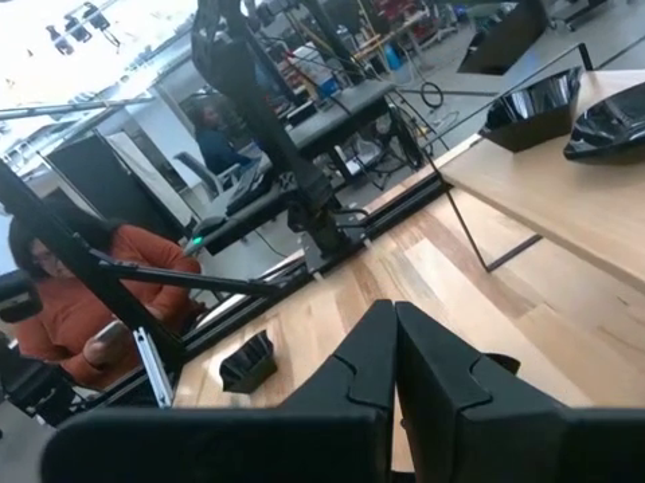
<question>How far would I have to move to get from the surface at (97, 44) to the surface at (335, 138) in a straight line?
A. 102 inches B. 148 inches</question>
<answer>B.</answer>
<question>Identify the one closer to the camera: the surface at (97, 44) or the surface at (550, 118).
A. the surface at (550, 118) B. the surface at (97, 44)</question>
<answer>A.</answer>
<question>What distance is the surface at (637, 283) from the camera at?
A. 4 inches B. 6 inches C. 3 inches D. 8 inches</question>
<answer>D.</answer>
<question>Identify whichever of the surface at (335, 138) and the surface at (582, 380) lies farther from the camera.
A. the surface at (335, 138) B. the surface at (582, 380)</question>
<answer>A.</answer>
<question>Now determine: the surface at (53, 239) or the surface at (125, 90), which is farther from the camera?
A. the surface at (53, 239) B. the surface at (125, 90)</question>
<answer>B.</answer>
